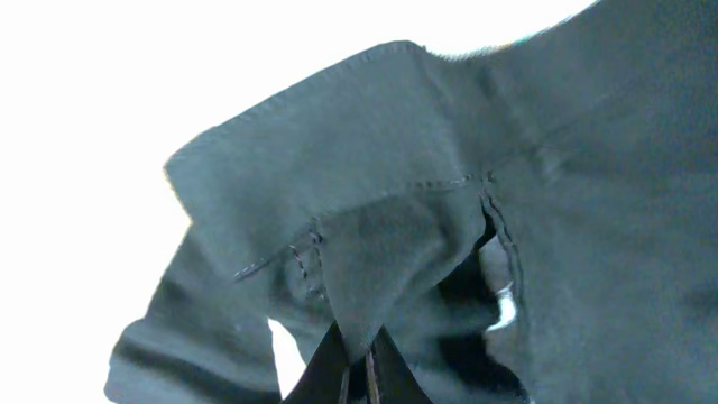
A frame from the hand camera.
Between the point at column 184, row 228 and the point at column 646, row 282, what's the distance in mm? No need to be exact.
223
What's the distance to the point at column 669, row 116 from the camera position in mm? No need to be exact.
171
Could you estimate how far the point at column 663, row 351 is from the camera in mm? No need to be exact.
173
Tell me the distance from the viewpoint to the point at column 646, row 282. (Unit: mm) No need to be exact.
173
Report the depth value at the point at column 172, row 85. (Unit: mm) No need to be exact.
171
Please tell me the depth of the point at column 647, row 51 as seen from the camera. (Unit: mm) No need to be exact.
172
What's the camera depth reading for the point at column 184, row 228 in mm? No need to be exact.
173
